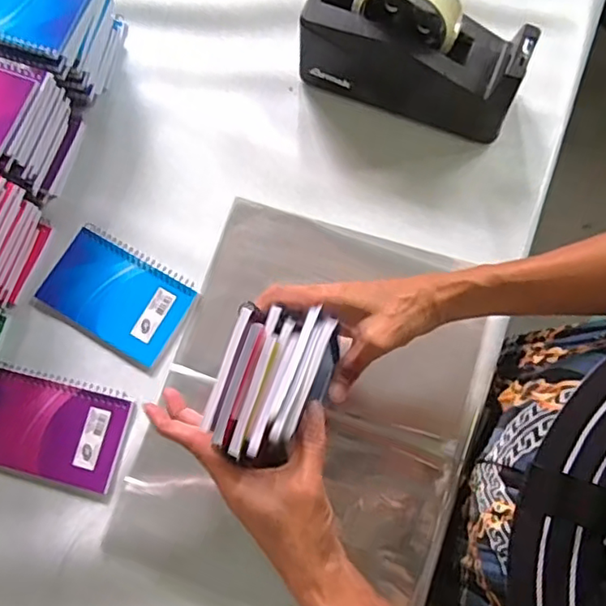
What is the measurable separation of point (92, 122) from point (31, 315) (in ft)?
0.67

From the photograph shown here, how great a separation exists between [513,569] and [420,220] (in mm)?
305

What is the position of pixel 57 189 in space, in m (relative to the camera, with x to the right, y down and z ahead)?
(-0.243, -0.112, 0.548)

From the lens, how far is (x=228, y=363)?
366mm

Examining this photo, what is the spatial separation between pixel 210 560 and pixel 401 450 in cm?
18.3

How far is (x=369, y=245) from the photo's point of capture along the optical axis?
0.54 meters

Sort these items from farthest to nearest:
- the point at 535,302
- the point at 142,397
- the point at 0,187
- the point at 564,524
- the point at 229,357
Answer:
the point at 142,397
the point at 0,187
the point at 535,302
the point at 229,357
the point at 564,524

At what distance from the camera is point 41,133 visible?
501 mm

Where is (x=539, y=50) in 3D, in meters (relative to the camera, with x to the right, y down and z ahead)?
(0.238, -0.254, 0.586)

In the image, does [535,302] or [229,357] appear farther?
[535,302]

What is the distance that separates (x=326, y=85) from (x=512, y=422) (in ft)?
1.19

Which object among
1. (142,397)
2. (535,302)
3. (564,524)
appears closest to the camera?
(564,524)

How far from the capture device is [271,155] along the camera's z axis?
1.847 ft

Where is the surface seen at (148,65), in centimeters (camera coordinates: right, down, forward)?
(-16.4, -25.1, 58.8)

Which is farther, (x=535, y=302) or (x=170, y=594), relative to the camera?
(x=170, y=594)

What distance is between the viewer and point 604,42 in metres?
1.62

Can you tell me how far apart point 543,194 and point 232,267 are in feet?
1.00

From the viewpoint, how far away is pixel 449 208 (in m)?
0.55

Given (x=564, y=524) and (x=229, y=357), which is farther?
(x=229, y=357)

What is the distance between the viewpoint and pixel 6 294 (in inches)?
20.44

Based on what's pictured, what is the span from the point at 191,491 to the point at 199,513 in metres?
0.02

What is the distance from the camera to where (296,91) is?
57.9 cm

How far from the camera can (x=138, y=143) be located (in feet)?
1.87
